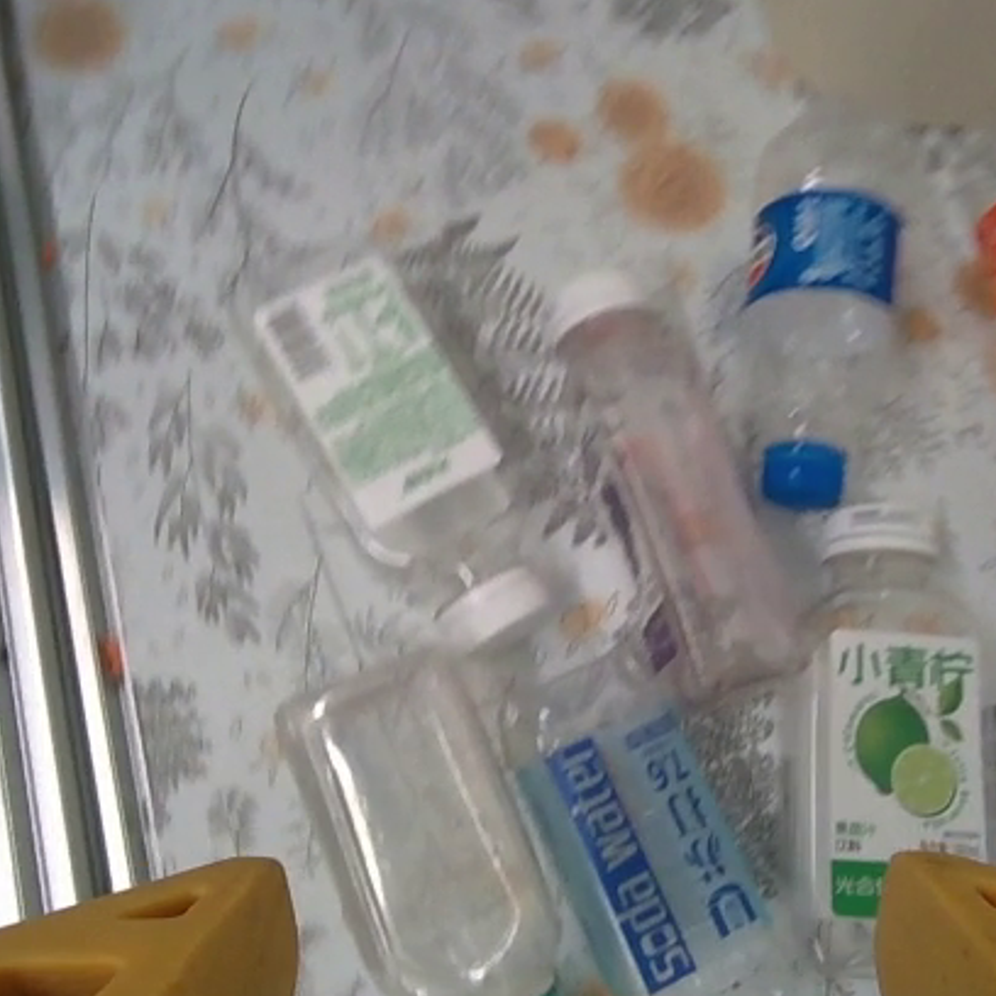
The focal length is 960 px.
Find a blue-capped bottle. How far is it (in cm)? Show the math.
Position in the image: (819, 286)
Opposite edges: (748, 300), (894, 313)
Apparent span = √((894 - 748)² + (313 - 300)²) = 147 px
Real span ≈ 5.3 cm
Distance from the camera = focal length · real span / apparent span = 960 · 5.3 / 147 = 34.6 cm
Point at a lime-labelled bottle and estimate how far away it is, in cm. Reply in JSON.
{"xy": [902, 760], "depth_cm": 31.6}
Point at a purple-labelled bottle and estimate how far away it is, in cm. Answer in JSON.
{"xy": [677, 494], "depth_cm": 30.9}
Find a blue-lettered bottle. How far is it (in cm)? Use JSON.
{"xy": [655, 872], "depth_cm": 28.5}
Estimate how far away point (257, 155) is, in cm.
40.5
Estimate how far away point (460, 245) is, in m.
0.400
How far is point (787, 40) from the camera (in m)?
0.421
